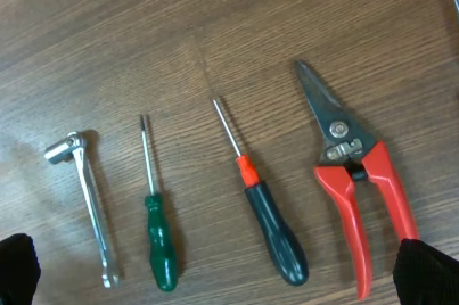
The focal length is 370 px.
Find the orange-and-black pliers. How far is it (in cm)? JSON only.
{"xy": [353, 155], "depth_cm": 25.7}
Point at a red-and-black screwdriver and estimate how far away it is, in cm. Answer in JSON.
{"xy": [285, 250], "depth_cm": 25.6}
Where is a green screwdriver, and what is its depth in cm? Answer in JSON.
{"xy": [164, 258], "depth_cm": 27.7}
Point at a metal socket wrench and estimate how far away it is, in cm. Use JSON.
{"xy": [67, 148], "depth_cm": 30.5}
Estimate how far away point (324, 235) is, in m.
0.270
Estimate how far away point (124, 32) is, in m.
0.314
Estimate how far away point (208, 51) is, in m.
0.296
